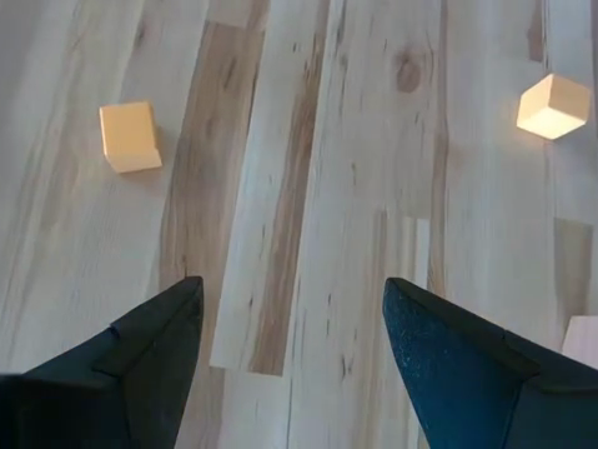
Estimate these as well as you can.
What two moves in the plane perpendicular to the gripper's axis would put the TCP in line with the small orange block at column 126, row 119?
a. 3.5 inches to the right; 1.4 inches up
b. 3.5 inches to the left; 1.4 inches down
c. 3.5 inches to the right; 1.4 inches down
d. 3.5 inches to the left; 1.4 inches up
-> d.
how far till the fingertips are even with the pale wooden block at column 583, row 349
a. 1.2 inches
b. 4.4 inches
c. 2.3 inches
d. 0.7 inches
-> b.
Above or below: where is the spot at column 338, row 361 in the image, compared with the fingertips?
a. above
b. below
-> b.
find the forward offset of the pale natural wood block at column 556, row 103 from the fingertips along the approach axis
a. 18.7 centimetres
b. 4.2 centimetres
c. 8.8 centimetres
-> a.
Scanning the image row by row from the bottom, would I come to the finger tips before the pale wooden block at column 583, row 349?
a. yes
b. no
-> b.
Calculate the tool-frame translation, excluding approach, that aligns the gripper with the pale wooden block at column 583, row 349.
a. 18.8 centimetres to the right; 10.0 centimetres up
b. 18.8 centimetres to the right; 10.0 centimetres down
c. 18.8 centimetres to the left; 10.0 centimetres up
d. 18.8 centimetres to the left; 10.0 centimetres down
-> b.
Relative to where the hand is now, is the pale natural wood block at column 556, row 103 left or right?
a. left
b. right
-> b.
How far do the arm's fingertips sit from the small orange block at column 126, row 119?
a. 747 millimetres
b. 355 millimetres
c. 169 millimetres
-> c.
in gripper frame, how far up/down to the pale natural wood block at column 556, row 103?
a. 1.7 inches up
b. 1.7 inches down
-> a.
